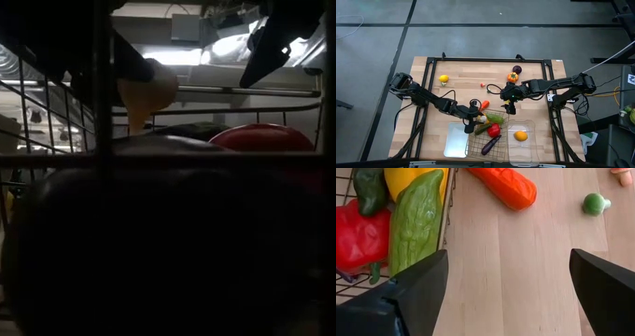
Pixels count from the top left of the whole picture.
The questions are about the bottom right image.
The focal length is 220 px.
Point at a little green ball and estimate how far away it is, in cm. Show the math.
Pixel: (595, 204)
Endpoints: (588, 215), (601, 195)
Size in pixels = sqrt((601 - 588)^2 + (215 - 195)^2) = 24 px
Physical size: about 2.9 cm
Depth = focal length * physical size / size in pixels = 220 * 2.9 / 24 = 26.6 cm
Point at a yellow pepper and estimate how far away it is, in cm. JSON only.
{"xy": [416, 169], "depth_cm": 23.7}
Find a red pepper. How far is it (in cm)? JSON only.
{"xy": [354, 236], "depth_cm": 22.1}
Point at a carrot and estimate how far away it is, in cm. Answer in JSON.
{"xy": [497, 175], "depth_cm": 27.9}
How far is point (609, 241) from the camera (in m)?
0.286
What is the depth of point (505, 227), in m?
0.293
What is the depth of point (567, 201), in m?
0.299
